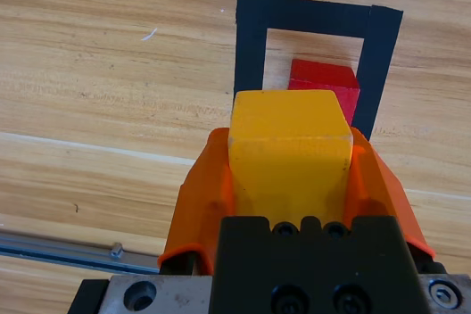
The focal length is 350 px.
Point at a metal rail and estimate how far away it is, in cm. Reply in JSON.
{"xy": [48, 245], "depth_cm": 32.7}
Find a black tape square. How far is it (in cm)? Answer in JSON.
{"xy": [251, 41], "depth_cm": 23.1}
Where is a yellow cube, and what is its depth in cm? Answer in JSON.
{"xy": [291, 150], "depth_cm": 11.6}
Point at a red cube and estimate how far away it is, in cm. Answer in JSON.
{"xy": [324, 81], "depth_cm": 19.9}
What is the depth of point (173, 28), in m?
0.232
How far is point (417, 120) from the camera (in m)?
0.244
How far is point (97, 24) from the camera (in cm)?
23.6
